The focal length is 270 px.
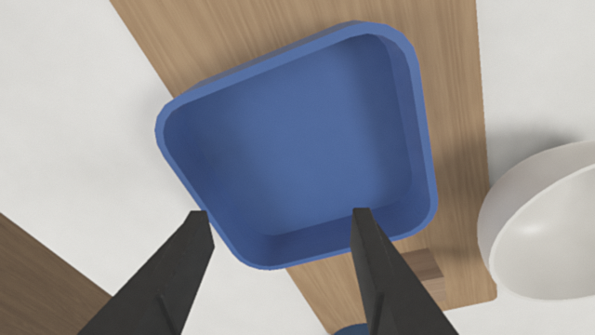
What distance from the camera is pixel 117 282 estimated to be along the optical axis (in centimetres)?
29.7

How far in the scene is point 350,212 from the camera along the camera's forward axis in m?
0.24

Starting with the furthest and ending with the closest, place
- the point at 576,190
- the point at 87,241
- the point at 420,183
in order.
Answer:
the point at 87,241, the point at 576,190, the point at 420,183

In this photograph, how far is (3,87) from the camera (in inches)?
7.45

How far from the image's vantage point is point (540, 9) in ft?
0.53

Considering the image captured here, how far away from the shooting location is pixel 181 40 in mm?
170

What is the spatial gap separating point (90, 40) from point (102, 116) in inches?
2.09

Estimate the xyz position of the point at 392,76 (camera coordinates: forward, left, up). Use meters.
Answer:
(0.177, -0.063, 0.060)

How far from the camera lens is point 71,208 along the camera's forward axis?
245 mm

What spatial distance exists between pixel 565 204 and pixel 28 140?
44.4 cm

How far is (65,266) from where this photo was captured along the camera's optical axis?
1.57 metres

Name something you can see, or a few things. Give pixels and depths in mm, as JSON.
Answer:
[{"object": "cube", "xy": [427, 272], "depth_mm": 240}, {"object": "bowl", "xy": [545, 229], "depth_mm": 235}, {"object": "tray", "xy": [307, 145], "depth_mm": 203}]

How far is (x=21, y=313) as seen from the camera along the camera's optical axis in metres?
1.82

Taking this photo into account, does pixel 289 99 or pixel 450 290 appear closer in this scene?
pixel 289 99

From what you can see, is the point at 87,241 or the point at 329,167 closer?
the point at 329,167

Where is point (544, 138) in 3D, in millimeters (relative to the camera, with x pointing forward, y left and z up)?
(204, -189, 22)

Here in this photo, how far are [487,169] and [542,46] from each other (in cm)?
9.1

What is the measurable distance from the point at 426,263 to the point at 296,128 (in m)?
0.17
